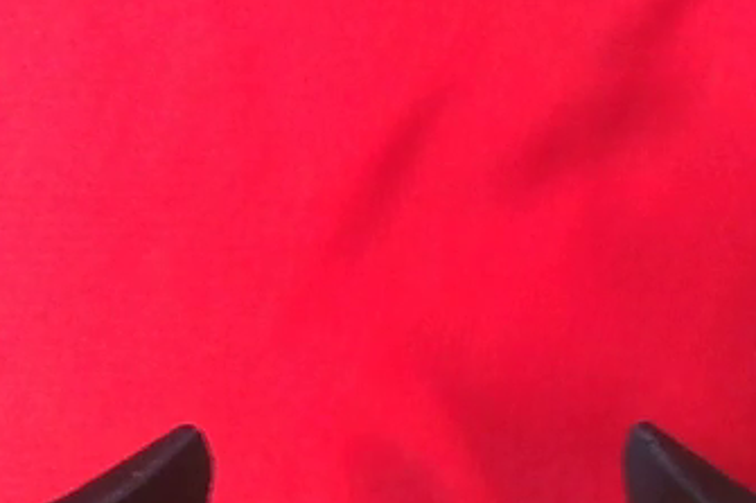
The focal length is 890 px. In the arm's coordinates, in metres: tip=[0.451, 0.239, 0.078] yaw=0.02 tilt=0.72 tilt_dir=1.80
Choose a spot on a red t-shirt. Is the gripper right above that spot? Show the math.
Red t-shirt: at (407, 138)
Going straight down, the gripper lands at: (463, 374)
Gap right in the picture ~ -0.012 m
Gap up in the picture ~ 0.052 m
Picture right, in the arm's axes = (cos(yaw), sin(yaw)) = (cos(0.02), sin(0.02)) = (1.000, 0.020)
Picture up, in the arm's axes = (-sin(yaw), cos(yaw)) = (-0.020, 1.000)
Move = gap right * picture right + gap up * picture up = -0.012 * (1.000, 0.020) + 0.052 * (-0.020, 1.000) = (-0.013, 0.052) m
Goal = tip + move = (0.451, 0.239) + (-0.013, 0.052) = (0.438, 0.291) m
Length of the move = sqrt((-0.013)**2 + 0.052**2) = 0.054 m
Lined up (within 0.02 m)? 0.054 >= 0.02, so no
